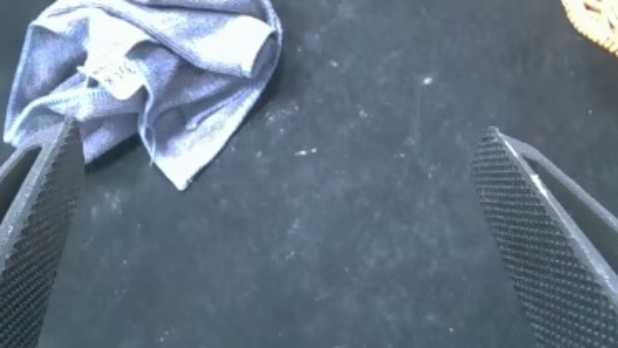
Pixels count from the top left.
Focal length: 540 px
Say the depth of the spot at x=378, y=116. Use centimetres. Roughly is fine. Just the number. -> 29
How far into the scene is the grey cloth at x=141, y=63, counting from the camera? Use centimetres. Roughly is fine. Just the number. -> 27
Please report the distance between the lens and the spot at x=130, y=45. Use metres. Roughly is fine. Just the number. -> 0.27
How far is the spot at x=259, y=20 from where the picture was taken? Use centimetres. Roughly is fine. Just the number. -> 30
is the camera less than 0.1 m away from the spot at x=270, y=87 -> nope
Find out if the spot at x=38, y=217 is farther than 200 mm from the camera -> nope
